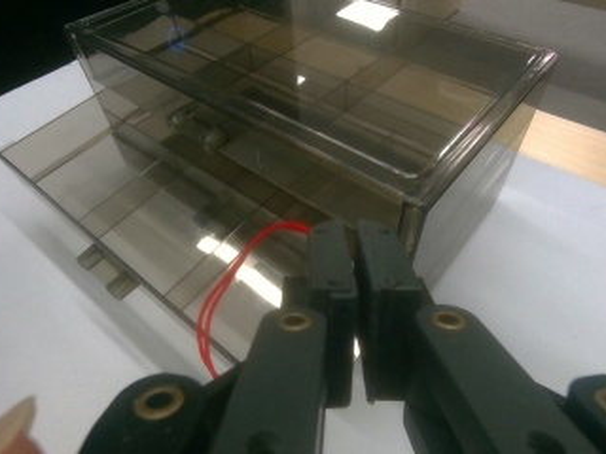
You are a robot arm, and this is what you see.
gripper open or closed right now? Nearly fully closed
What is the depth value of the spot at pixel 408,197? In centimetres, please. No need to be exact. 14cm.
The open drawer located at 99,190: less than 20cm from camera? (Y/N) N.
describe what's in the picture A dark gripper with its fingers nearly together is in front of a smoky see-through organizer box with a divided drawer pulled out, and a loop of thin red wire or cord runs from the fingertips over the drawer.
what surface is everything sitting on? It's sitting on a flat white surface.
